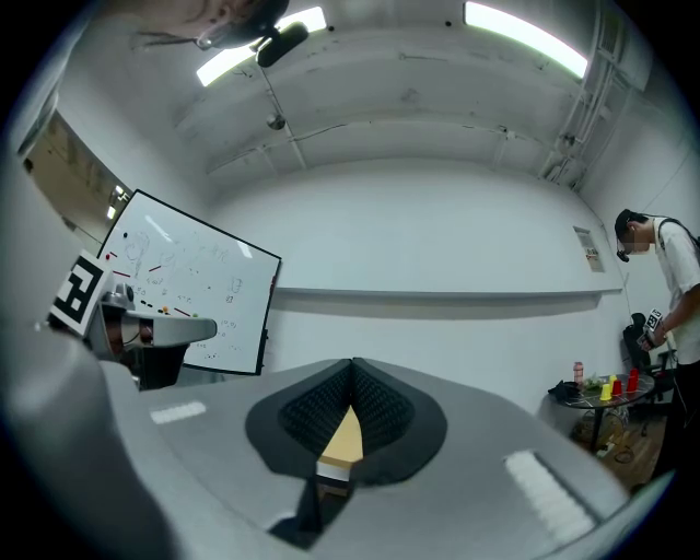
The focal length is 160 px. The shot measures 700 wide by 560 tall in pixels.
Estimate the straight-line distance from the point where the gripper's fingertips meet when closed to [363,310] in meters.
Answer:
1.055

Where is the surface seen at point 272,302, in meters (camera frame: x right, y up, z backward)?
(-0.685, -0.215, -1.311)

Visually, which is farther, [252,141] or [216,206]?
[216,206]

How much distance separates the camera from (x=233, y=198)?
1972 mm

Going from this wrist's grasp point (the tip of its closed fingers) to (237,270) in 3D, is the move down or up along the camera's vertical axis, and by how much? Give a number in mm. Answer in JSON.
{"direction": "up", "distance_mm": 96}

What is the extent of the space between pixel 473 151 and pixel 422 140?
22.49 inches

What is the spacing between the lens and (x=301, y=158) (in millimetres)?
1640

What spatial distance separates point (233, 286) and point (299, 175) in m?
1.549

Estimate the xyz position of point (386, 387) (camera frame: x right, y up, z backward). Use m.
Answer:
(0.016, -0.055, -0.072)

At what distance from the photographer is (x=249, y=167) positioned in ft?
5.960

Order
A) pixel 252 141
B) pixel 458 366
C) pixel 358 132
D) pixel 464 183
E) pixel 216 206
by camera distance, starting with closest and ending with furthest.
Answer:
pixel 458 366, pixel 464 183, pixel 358 132, pixel 252 141, pixel 216 206

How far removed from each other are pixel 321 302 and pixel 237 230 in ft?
4.357

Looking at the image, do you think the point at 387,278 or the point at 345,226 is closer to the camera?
the point at 387,278

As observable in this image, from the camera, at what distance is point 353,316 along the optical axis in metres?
1.138

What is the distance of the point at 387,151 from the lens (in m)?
1.530

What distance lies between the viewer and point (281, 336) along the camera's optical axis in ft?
3.871

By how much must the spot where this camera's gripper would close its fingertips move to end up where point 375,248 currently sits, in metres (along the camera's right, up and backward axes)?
(0.161, 0.252, -1.036)

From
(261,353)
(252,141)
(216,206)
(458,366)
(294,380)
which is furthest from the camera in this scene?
(216,206)

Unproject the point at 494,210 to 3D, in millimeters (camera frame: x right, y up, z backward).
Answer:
(1188, 561, -1085)

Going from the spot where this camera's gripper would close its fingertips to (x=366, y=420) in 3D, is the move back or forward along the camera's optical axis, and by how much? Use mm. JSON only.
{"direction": "back", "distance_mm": 25}

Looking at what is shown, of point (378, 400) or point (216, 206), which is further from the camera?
point (216, 206)

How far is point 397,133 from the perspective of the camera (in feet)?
4.371

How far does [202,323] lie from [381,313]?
3.437 ft

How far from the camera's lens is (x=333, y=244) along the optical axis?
1.231 metres

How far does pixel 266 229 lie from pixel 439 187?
1669 millimetres

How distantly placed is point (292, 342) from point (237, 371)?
0.427 meters

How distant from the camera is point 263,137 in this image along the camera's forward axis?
1.538m
